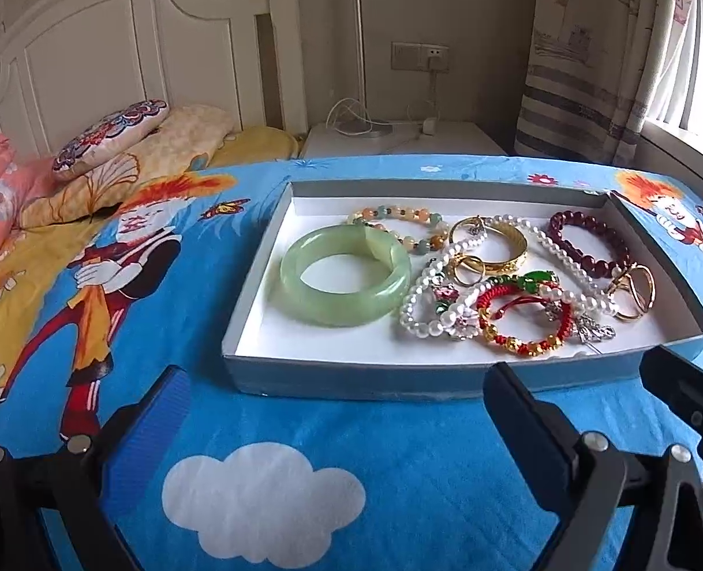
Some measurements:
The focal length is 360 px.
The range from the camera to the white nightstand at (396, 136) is 868 millimeters.
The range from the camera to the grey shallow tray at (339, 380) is 150 millimeters.
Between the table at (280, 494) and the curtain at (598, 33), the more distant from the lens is the curtain.
